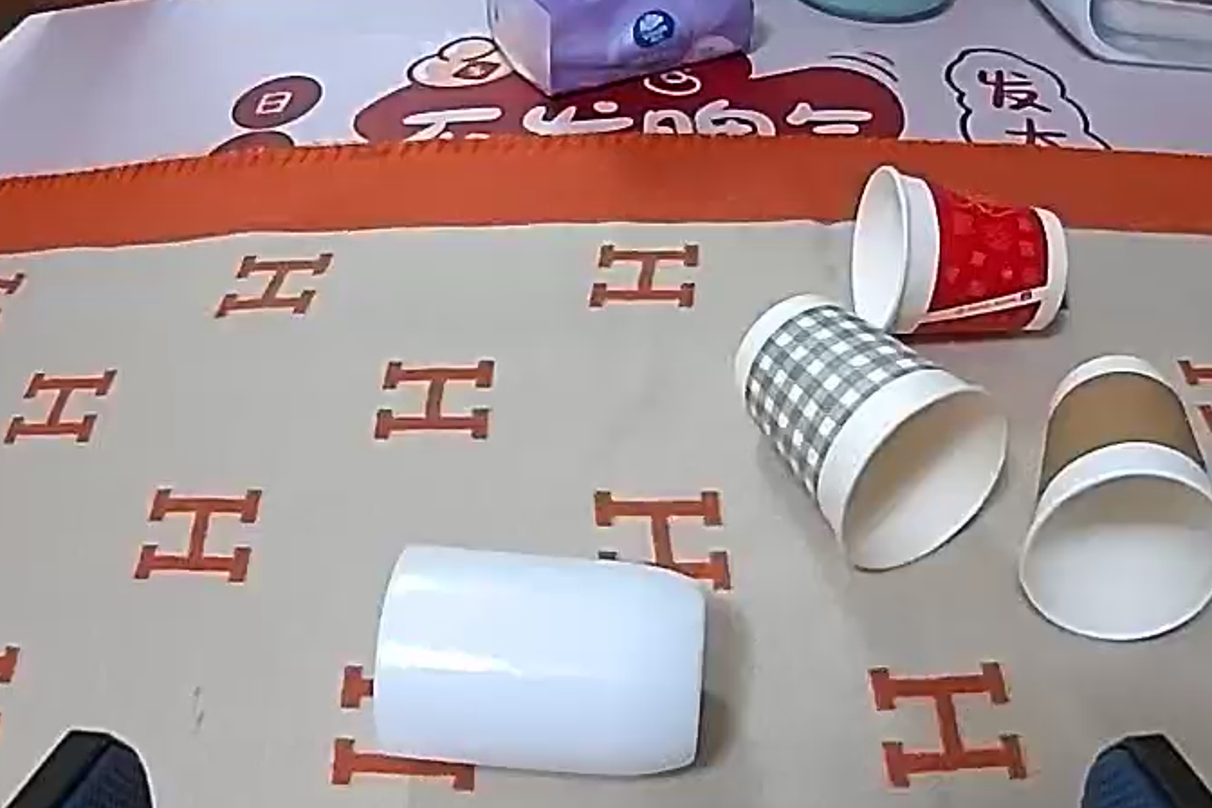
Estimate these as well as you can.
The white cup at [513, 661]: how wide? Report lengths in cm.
It's about 6 centimeters across.
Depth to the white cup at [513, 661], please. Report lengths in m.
0.30 meters or so.
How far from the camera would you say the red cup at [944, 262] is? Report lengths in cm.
42 centimeters from the camera.
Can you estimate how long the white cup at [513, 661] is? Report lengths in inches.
Roughly 4 inches at its longest.
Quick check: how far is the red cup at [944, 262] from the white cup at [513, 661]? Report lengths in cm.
It comes to 24 centimeters.
